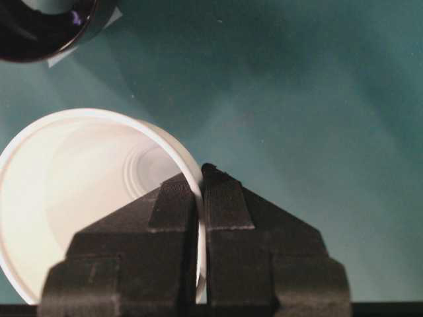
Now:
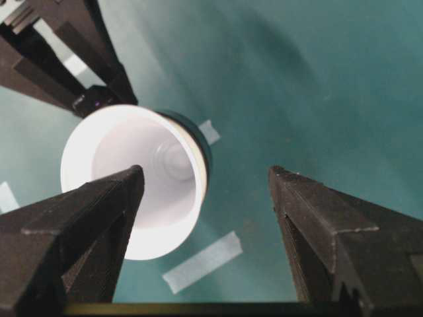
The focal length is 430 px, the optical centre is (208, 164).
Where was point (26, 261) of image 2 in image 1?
on the gripper
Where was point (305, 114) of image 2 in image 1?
out of view
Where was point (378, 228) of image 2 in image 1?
on the gripper
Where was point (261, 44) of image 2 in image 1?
out of view
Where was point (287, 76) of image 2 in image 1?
out of view
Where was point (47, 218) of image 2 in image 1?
on the gripper
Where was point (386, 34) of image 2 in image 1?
out of view
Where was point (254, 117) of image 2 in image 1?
out of view
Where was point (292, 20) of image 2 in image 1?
out of view
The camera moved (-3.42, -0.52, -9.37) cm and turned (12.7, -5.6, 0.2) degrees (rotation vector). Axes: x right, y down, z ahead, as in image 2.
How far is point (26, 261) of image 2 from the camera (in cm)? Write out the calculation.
Same point in image 1: it moves with the camera, so can't triangulate
Depth ≈ 8.1 cm
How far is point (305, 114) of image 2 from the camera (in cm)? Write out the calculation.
Same point in image 1: out of view, so can't triangulate
Depth ≈ 33.7 cm
